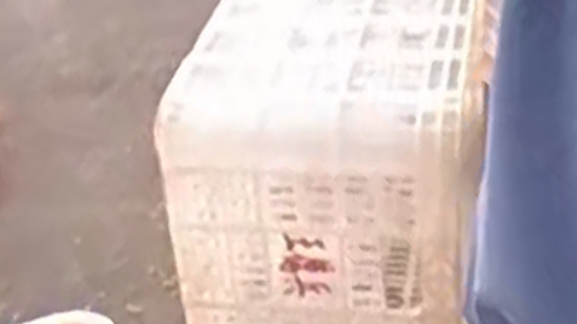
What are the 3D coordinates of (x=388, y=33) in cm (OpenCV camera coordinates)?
(10.8, -13.8, 118.1)

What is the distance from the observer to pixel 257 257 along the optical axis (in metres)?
1.081

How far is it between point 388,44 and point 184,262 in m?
0.321

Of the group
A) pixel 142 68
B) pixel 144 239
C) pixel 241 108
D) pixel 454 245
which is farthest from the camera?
pixel 142 68

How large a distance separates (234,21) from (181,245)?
0.285 metres

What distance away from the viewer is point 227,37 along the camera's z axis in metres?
1.218

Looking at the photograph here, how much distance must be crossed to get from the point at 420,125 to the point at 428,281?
0.162 meters

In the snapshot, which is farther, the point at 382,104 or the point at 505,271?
the point at 382,104

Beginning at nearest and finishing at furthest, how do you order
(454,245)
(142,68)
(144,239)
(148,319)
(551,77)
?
1. (551,77)
2. (454,245)
3. (148,319)
4. (144,239)
5. (142,68)

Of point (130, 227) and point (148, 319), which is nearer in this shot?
point (148, 319)

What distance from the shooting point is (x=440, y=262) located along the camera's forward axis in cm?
103.1

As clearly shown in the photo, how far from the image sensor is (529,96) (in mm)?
354

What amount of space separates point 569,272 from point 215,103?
0.829m

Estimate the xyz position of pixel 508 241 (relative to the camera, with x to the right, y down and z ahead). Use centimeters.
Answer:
(7.1, 2.6, 35.4)

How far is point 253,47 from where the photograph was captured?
48.59 inches

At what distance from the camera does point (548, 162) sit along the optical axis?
349mm

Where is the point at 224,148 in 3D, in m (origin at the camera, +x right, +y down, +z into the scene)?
(-0.067, -0.014, 1.137)

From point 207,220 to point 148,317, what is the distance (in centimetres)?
23.5

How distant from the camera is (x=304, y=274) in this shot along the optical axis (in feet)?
3.533

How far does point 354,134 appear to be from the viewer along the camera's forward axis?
1.034 metres

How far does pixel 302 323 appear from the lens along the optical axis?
1134mm

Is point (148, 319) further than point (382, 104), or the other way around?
point (148, 319)

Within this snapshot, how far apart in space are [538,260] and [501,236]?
0.016 m
